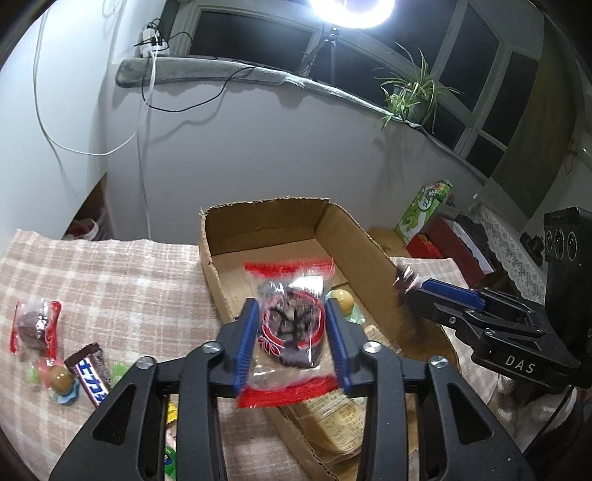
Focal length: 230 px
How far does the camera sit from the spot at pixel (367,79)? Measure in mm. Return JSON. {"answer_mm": 1091}
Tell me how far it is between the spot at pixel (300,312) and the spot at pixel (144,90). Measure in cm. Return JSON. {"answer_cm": 60.1}
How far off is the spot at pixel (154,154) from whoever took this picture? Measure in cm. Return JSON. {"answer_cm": 49.9}
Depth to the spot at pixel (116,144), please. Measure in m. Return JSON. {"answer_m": 0.437}
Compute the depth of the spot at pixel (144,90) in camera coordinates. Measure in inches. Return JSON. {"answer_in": 14.4}
